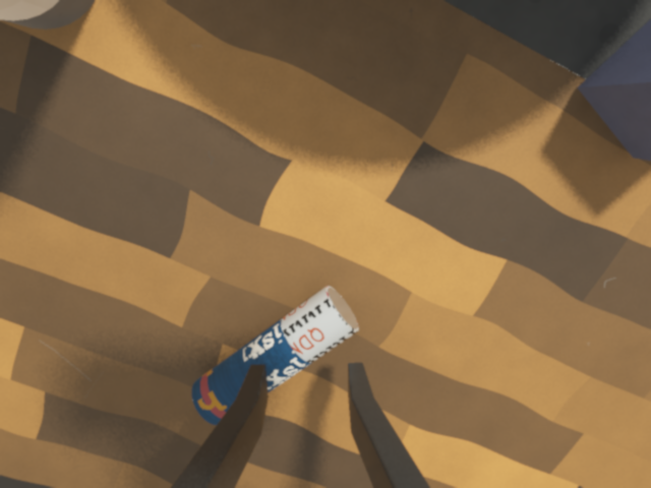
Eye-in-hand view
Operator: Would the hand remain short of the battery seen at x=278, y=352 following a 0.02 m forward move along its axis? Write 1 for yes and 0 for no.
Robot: 0
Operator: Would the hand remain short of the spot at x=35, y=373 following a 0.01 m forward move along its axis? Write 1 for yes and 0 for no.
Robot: 1
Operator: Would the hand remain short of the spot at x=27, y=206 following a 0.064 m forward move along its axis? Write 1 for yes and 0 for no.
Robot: 0
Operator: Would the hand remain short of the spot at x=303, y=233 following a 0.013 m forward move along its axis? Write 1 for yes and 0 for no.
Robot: 1
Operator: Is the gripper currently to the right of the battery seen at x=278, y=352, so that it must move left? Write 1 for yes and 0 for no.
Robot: 1
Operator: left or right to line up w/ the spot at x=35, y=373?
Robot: left
